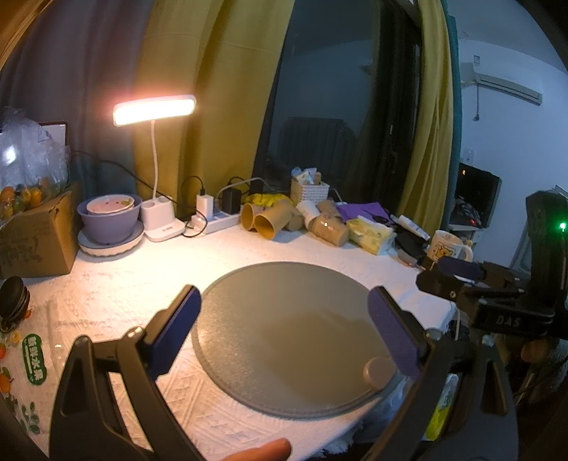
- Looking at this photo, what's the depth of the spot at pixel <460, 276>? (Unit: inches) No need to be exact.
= 7
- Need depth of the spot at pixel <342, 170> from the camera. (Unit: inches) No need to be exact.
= 42
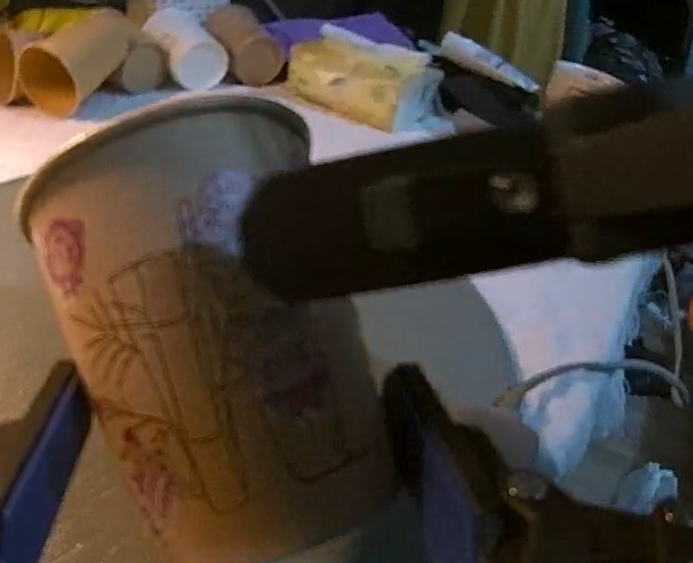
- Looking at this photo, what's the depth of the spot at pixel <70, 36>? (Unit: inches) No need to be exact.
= 15
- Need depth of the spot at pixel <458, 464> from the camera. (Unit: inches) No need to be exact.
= 3
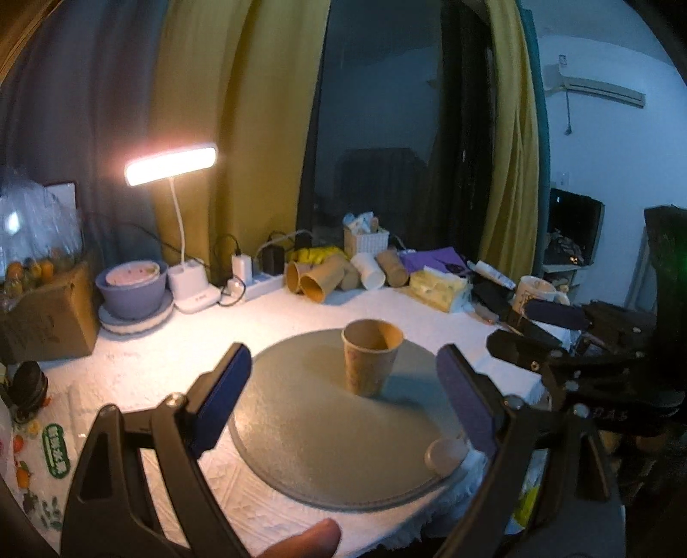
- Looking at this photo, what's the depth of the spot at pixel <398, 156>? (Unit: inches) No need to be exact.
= 36
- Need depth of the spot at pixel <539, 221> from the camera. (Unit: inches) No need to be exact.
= 38
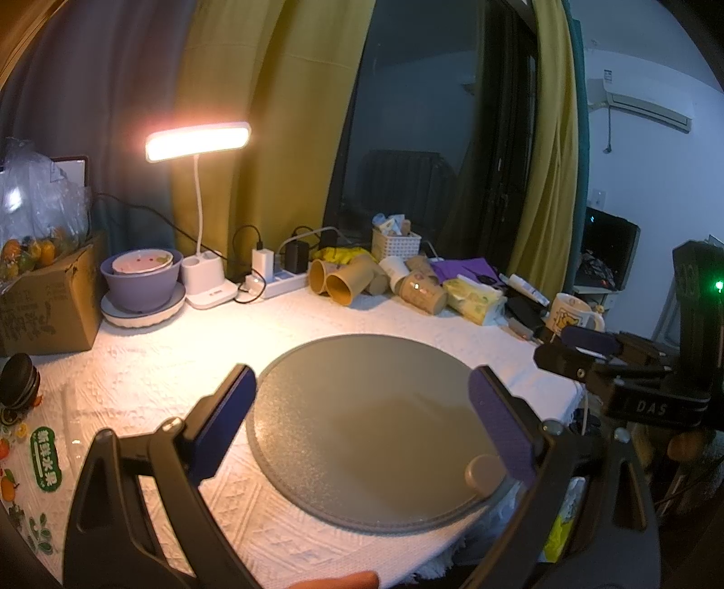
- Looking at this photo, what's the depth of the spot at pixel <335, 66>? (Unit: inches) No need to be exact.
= 17
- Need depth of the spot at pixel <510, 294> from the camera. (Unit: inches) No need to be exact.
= 25
